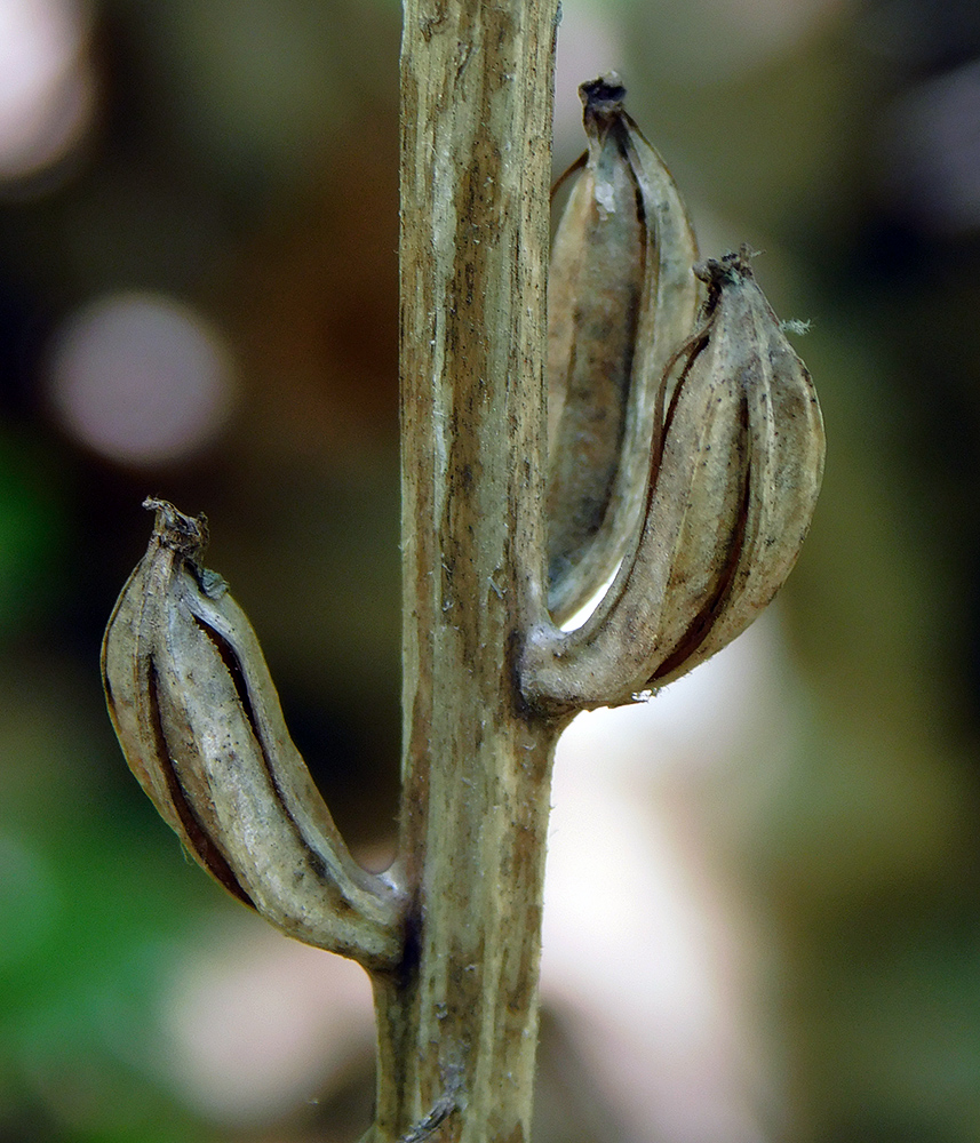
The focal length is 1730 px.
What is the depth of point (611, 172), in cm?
5.7
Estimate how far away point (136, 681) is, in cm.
5.4
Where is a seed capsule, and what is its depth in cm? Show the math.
Location: (607, 342)
Edges: (562, 621), (621, 86)
Apparent size = sqrt((621 - 562)^2 + (621 - 86)^2) = 538 px
Real size ≈ 1.8 cm
Depth = focal length * real size / apparent size = 1730 * 1.8 / 538 = 5.8 cm
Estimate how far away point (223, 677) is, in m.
0.054
